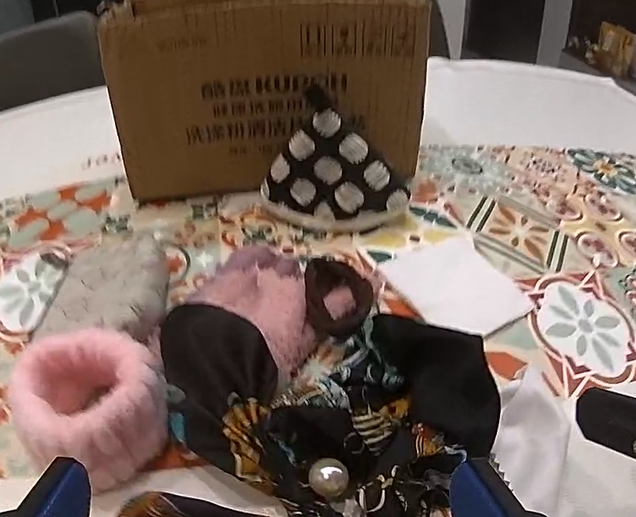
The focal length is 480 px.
Query: What's the distance from my viewpoint to the point at column 591, row 393?
Result: 5.5 inches.
Query: Which of the point at column 44, row 93 and the point at column 429, row 315 is the camera farther from?
Result: The point at column 44, row 93.
Query: depth of the point at column 210, row 329
Result: 8.8 inches.
Query: What's the camera's distance to the point at column 180, row 95?
Result: 12.4 inches.
